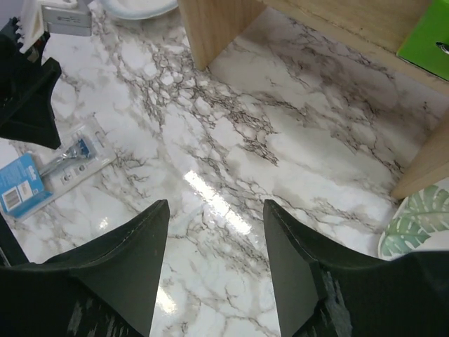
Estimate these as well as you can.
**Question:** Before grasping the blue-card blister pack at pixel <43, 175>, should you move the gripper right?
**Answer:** No

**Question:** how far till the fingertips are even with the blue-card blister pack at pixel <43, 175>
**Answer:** Roughly 20.7 cm

